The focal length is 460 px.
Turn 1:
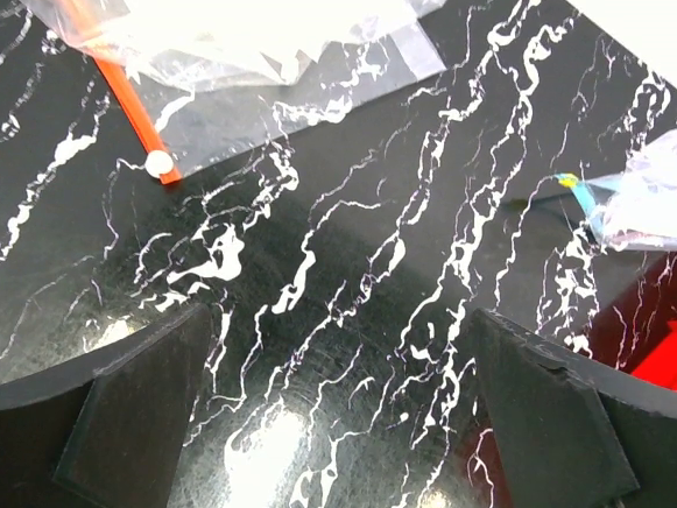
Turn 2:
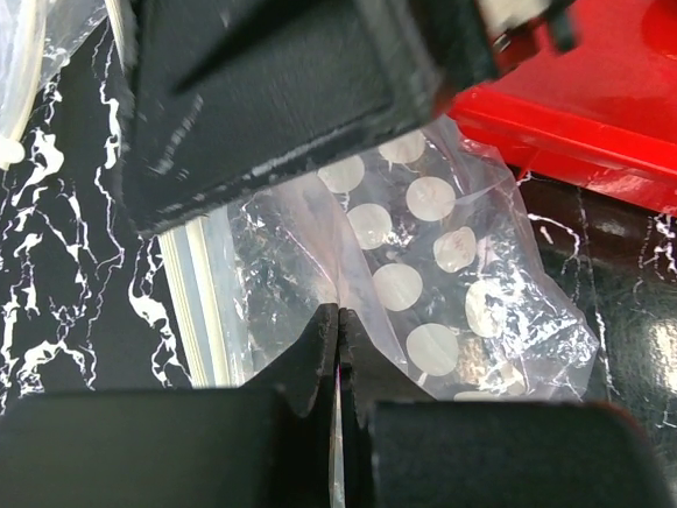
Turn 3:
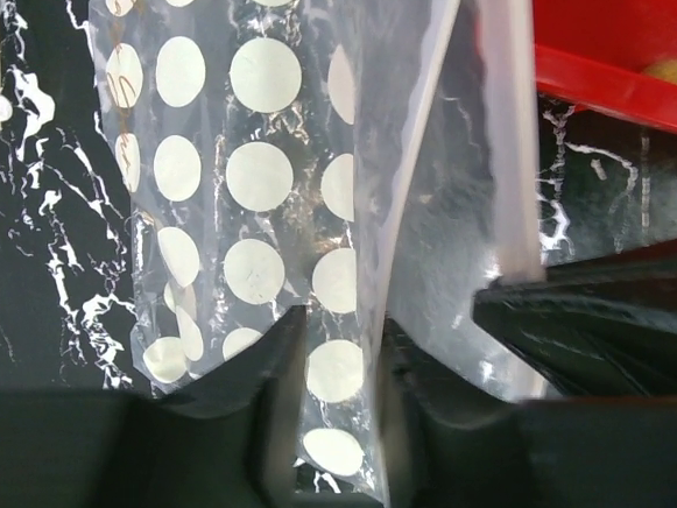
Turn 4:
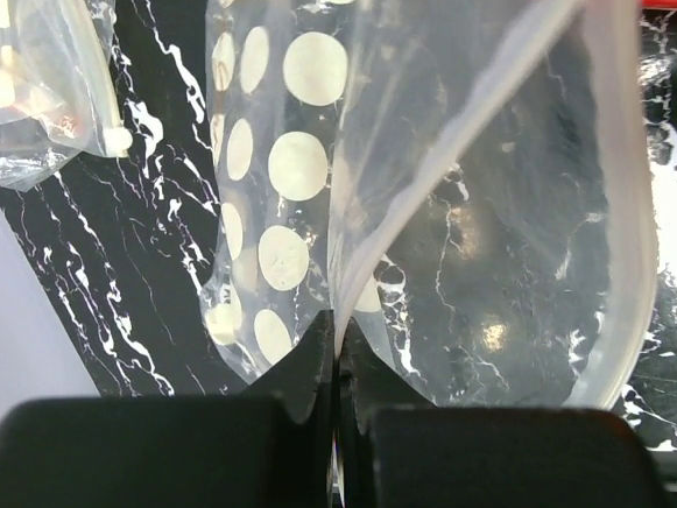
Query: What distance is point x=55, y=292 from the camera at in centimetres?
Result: 47.0
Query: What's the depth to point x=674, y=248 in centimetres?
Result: 22.2
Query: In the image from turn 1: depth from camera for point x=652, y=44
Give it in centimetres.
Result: 46.5
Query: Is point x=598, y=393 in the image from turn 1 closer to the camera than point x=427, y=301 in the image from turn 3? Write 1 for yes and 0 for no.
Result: 1
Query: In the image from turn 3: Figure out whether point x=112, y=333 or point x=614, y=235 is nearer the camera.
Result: point x=614, y=235
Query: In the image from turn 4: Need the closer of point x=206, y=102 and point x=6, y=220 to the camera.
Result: point x=206, y=102
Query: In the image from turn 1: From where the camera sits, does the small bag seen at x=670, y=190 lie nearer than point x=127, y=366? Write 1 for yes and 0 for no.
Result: 0
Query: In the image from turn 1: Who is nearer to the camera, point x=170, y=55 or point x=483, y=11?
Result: point x=170, y=55
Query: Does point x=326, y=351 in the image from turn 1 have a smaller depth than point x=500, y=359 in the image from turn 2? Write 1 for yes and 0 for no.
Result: 0
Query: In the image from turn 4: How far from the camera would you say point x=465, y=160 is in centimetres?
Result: 25.3
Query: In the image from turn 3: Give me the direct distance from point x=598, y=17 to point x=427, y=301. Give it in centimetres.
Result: 17.1
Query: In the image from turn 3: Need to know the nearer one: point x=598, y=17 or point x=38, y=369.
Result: point x=598, y=17
